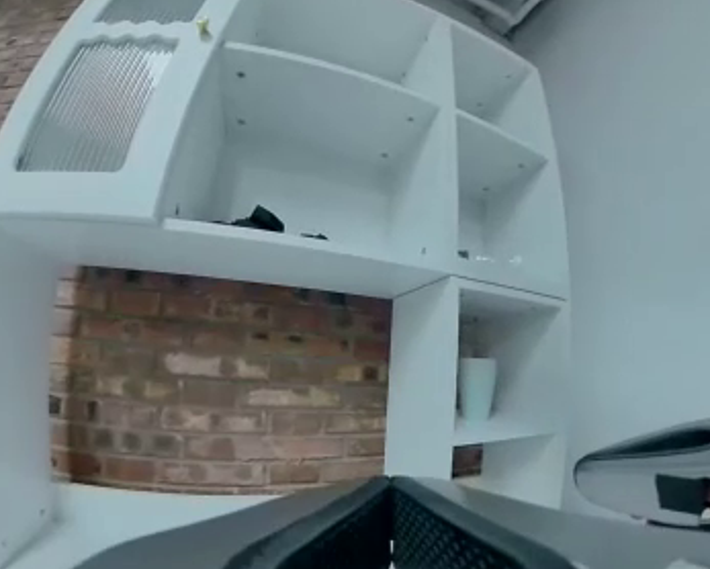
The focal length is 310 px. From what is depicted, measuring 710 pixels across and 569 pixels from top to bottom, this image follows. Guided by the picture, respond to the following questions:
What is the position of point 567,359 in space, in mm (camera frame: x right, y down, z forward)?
(420, 139, 510)

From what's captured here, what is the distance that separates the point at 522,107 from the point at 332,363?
826 mm

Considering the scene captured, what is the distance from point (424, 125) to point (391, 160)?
13.8 centimetres

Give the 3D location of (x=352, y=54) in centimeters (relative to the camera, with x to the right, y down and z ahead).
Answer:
(-2.0, -60.7, 73.8)

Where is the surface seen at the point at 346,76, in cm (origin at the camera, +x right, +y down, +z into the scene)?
(-2.2, -35.6, 49.3)

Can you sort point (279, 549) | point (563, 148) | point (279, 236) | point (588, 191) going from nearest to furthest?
point (279, 549)
point (279, 236)
point (588, 191)
point (563, 148)

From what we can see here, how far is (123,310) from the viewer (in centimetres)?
59.1

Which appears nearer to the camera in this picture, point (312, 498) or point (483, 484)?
point (312, 498)

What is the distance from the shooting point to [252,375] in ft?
2.101

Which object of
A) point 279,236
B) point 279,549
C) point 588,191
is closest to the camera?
point 279,549

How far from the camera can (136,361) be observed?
0.577m

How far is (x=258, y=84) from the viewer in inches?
20.37

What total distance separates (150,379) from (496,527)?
0.711 metres

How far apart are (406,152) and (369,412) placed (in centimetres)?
60.6

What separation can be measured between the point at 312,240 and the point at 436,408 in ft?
1.009

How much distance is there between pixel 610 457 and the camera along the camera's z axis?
0.124 metres

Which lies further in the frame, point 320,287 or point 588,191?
point 588,191

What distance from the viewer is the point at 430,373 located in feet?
1.546

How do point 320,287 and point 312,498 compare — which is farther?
point 320,287

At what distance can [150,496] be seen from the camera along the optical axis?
17.99 inches

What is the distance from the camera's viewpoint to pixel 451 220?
1.572 ft

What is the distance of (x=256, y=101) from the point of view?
55.9cm

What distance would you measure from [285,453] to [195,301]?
38.4 cm
